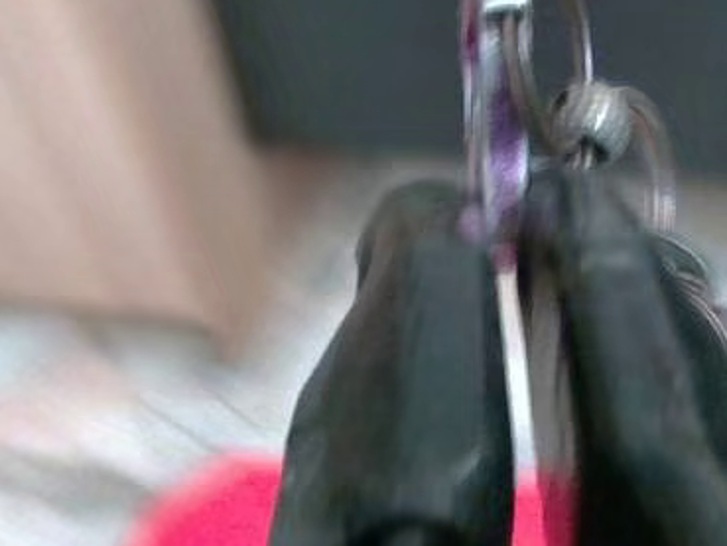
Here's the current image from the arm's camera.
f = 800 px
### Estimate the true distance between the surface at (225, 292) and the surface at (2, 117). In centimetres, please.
29.7cm

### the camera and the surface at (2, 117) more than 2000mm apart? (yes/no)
no

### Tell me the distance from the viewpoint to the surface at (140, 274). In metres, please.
0.910m

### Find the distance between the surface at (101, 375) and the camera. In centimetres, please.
102.4cm

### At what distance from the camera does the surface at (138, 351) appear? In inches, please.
41.0in

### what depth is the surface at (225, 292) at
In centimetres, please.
94.0cm

